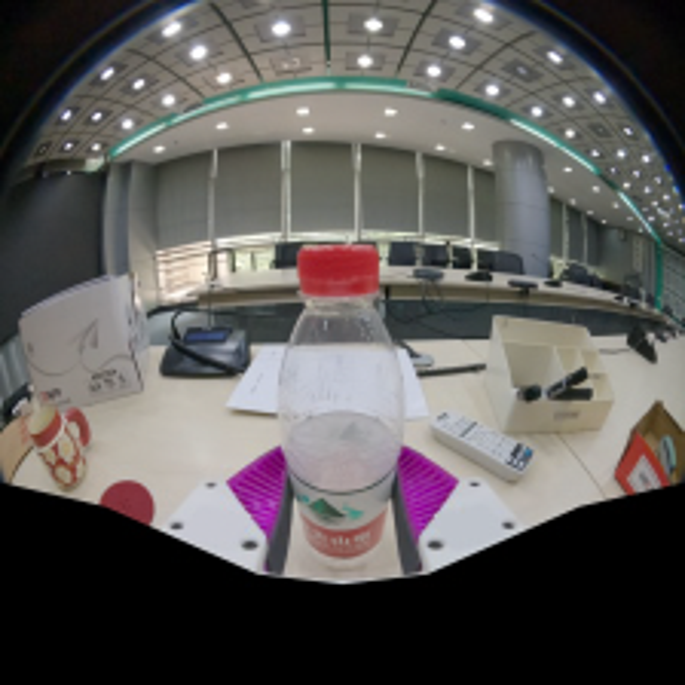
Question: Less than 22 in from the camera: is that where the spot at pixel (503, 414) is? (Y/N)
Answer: Y

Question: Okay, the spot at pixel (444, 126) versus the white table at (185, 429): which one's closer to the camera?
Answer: white table at (185, 429)

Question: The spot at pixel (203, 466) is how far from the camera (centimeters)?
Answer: 26

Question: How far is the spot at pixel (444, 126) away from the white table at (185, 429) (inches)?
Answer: 188

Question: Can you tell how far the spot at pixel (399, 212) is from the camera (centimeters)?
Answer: 496

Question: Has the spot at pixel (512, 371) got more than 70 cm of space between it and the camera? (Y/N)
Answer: N

